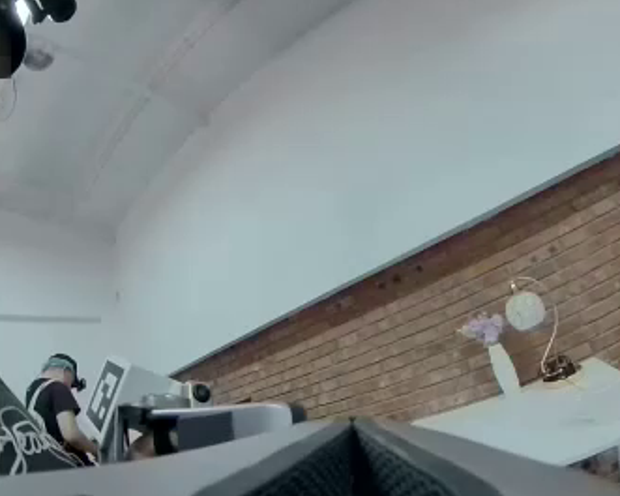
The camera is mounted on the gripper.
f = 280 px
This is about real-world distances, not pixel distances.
The distance from point (542, 390) to point (549, 407) is 7.0 inches.
The distance from the camera to point (542, 390) is 28.1 inches.
The distance from point (559, 330) to point (122, 203) is 141.8 inches.
The distance from the camera to point (559, 330) is 31.9 inches.
Point (529, 204) appears at a camera distance of 38.1 inches.
From the viewpoint of this photo, point (538, 79) is 35.1 inches away.
From the camera's viewpoint, the farther of point (122, 203) and point (208, 364) is point (122, 203).
The distance between the camera and point (549, 407) comes out to 22.7 inches.
